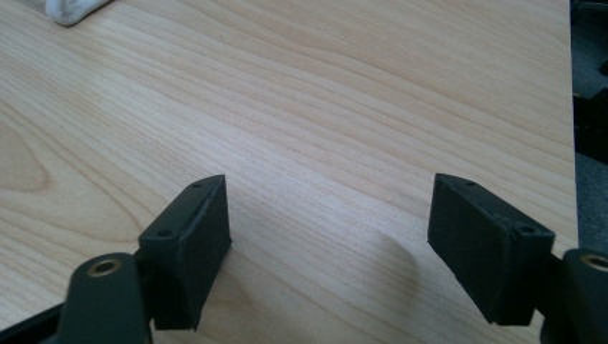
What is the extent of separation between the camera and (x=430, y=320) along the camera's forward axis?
0.337ft

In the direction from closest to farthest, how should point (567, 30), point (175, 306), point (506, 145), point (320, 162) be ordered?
1. point (175, 306)
2. point (320, 162)
3. point (506, 145)
4. point (567, 30)

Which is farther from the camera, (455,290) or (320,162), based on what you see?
(320,162)

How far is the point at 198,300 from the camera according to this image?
71 mm

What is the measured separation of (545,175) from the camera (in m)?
0.144

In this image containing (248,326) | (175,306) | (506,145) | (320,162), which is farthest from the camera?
(506,145)

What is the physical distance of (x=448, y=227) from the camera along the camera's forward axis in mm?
85

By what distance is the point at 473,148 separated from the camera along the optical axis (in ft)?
0.480

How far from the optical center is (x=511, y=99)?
0.169 meters

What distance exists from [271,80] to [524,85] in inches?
5.71

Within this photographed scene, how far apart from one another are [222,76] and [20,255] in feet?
0.331

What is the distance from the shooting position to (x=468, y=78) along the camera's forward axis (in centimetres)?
17.4

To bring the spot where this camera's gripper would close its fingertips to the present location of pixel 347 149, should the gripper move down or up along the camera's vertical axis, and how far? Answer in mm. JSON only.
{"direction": "up", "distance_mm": 18}

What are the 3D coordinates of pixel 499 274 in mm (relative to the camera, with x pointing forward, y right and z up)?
(66, 42, -22)

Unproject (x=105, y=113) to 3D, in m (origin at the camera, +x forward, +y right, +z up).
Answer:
(0.127, -0.081, 0.024)

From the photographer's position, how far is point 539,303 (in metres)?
0.065

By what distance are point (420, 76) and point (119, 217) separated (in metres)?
0.157

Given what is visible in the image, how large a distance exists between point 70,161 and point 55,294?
48 millimetres

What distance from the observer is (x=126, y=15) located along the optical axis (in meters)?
0.161

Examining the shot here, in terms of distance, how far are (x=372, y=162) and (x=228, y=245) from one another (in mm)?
68

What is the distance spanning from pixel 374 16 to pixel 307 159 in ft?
0.391

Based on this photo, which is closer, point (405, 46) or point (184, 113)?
point (184, 113)

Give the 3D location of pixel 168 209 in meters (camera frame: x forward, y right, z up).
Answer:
(0.073, -0.032, -0.009)

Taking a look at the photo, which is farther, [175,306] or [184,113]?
[184,113]

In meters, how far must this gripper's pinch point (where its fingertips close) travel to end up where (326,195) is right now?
0.009

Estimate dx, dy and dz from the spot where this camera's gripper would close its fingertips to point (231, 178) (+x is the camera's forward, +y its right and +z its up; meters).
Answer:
(0.008, -0.036, 0.006)

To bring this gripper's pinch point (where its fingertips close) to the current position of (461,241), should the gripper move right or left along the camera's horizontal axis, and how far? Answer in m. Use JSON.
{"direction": "right", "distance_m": 0.032}
